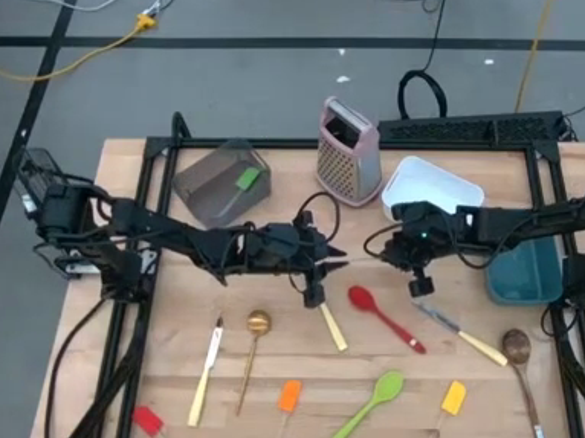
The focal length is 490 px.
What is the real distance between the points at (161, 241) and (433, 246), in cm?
45.8
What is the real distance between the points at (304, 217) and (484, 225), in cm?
33.0
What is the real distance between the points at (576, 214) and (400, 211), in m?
0.315
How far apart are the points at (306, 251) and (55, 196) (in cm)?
39.2
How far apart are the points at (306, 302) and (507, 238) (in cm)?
36.9
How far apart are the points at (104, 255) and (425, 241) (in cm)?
55.1
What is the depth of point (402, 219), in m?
0.920
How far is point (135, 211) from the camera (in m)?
0.709
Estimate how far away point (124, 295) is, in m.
0.930
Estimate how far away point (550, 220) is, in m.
0.732
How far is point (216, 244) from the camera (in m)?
0.811
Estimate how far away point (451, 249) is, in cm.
85.4
